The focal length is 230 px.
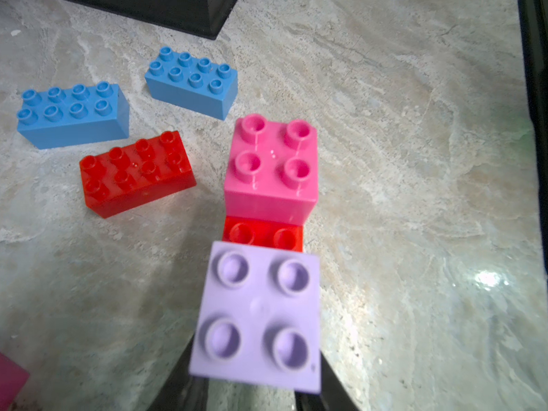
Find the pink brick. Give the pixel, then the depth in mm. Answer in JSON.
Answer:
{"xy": [271, 170], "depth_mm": 74}

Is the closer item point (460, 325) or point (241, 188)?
point (241, 188)

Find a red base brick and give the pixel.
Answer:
[262, 235]

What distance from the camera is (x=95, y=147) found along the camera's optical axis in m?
0.155

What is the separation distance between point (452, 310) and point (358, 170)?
0.097 m

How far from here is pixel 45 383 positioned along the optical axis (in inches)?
4.01

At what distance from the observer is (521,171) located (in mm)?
195

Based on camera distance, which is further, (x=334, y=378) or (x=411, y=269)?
(x=411, y=269)

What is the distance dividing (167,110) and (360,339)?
0.198 meters

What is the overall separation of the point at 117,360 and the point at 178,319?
0.114 ft

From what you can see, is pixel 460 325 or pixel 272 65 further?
pixel 272 65

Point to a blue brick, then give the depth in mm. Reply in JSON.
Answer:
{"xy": [72, 114], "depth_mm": 138}

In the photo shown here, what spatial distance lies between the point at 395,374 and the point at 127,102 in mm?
242

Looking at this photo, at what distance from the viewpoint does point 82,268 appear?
0.407ft

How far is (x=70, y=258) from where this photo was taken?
12.5 centimetres

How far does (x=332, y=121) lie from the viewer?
0.629ft

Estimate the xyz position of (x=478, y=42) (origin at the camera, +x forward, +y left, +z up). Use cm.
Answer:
(25.4, -20.0, 15.0)

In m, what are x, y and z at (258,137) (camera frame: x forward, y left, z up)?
(0.075, 0.006, 0.021)

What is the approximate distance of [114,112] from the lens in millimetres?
148

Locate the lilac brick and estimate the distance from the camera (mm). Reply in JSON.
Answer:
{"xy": [259, 313], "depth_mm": 57}

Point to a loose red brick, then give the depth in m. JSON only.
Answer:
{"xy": [136, 174], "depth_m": 0.133}

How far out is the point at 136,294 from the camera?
0.123 meters
